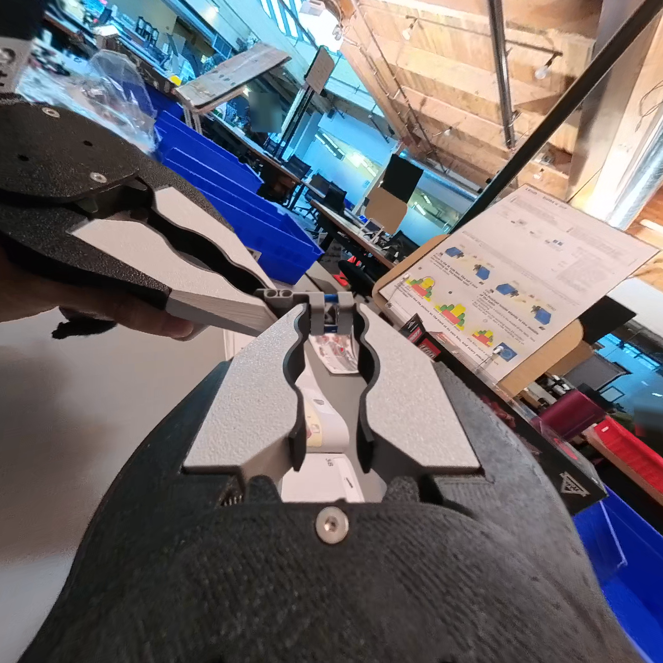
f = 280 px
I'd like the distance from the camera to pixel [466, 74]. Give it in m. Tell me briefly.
Close to 4.188 meters.
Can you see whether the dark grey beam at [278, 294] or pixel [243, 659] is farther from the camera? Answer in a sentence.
It would be the dark grey beam at [278, 294].
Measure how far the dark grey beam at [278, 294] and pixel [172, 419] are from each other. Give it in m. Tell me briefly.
Just about 0.087 meters.
